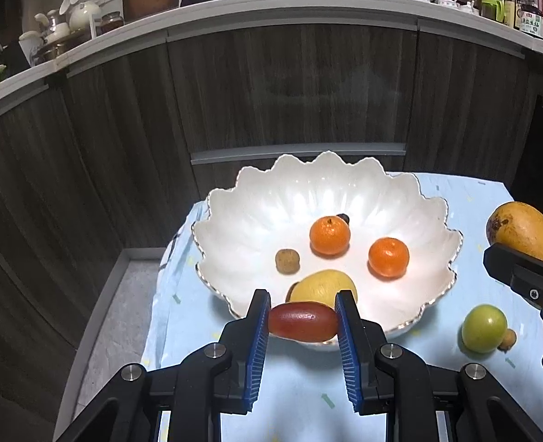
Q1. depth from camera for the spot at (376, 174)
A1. 36.5 cm

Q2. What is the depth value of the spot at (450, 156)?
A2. 67.8 cm

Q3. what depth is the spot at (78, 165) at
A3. 72.3 cm

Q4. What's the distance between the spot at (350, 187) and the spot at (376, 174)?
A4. 4.2 cm

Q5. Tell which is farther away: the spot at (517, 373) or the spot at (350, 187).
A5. The spot at (350, 187)

